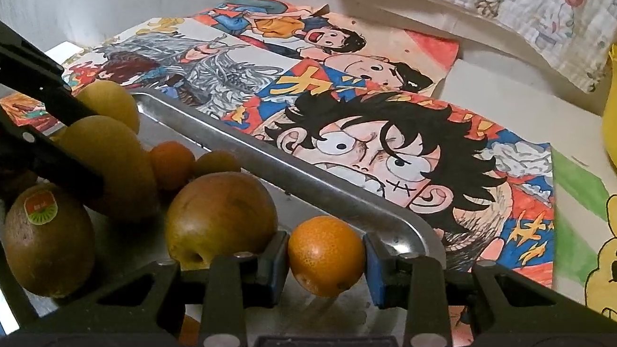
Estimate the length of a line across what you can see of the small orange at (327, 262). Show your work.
Physical span ≈ 3.3 cm
Opposite edges: (321, 215), (332, 298)
Apparent span = √((332 − 321)² + (298 − 215)²) = 84 px
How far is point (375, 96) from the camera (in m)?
0.322
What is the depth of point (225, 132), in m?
0.248
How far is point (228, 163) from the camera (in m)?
0.212
